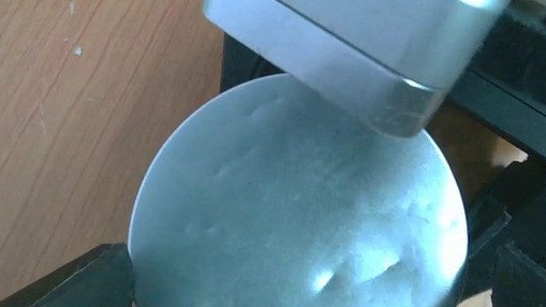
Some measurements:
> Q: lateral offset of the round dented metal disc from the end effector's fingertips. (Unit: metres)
0.004 metres left
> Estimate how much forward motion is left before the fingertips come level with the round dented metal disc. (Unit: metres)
0.013 metres
